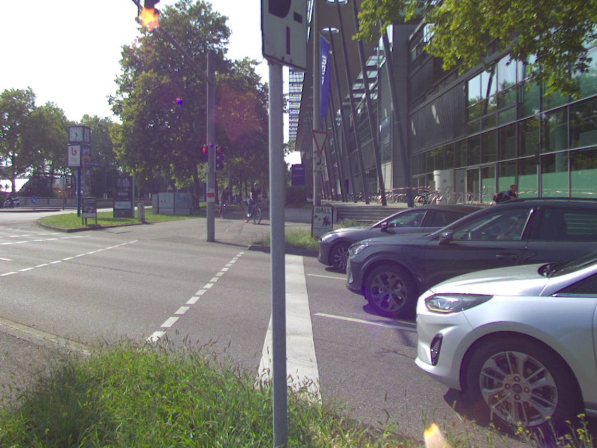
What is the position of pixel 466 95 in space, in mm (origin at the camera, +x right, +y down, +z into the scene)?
(11440, -8631, 36916)

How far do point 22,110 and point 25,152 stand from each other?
7.09m

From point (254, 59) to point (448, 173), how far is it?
3949 centimetres

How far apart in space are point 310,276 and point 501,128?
24.0 meters

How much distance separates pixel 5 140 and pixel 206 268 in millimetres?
70610

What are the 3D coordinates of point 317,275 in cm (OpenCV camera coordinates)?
(37, 103, 1108)

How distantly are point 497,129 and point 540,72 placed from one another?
16.6 meters

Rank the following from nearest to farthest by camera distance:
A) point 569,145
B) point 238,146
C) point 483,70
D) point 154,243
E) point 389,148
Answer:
point 483,70 < point 154,243 < point 569,145 < point 238,146 < point 389,148

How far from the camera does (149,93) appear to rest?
3624 centimetres

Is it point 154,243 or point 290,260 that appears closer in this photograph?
point 290,260

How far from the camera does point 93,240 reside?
18894mm

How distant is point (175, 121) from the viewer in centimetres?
3798

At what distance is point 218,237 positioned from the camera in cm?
1942

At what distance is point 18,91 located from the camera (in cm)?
7153

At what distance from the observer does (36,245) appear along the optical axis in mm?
16094

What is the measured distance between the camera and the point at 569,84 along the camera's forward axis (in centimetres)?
1600

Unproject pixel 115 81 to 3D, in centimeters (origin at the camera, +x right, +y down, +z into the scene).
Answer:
(-1513, -1143, 4109)

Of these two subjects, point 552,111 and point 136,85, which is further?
point 552,111

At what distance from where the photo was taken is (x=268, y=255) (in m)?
14.9

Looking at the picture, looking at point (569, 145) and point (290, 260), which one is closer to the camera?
point (290, 260)

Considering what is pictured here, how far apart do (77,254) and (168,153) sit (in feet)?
84.7

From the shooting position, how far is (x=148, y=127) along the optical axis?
42159 millimetres

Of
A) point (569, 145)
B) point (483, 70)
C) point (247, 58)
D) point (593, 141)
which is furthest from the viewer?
point (593, 141)
